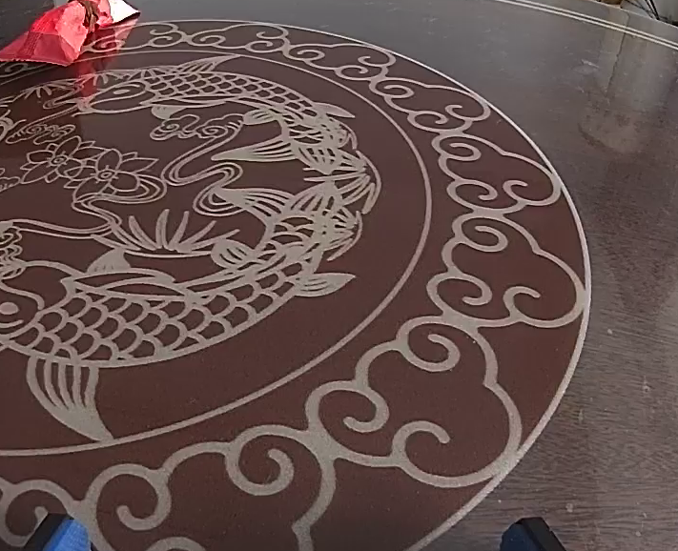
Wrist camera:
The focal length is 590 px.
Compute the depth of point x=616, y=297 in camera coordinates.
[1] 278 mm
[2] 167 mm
2

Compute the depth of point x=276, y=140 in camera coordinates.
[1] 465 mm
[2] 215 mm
2

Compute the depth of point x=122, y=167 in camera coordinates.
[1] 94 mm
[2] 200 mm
2

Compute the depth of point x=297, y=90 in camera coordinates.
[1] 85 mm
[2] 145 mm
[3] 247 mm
3

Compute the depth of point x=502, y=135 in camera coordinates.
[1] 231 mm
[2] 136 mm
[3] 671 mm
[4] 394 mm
1

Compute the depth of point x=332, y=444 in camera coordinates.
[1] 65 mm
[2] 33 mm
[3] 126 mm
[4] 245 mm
3

